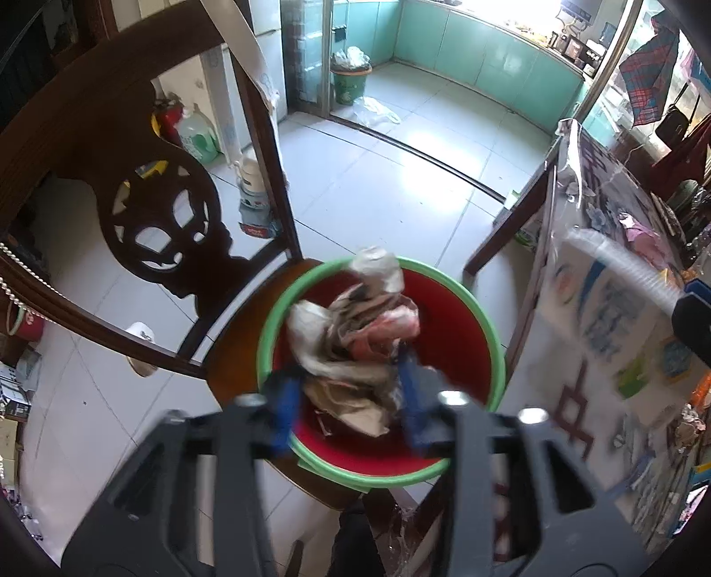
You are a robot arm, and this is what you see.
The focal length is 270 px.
**Question:** How far is the point at (278, 342) away from the point at (142, 357)?
A) 12cm
B) 26cm
**Answer:** B

**Question:** For this image, determine the depth of the point at (269, 341).
A) 25cm
B) 44cm
**Answer:** A

**Question:** Depth to the point at (278, 342), please.
A) 54cm
B) 26cm
**Answer:** B

**Question:** Quick one: depth of the point at (294, 93)?
A) 142cm
B) 67cm
**Answer:** A

**Question:** closer to camera: the point at (142, 357) or the point at (253, 266)?
A) the point at (253, 266)
B) the point at (142, 357)
**Answer:** B

**Question:** How far is the point at (453, 311) from where the picture was taken?
A) 30cm
B) 64cm
**Answer:** A

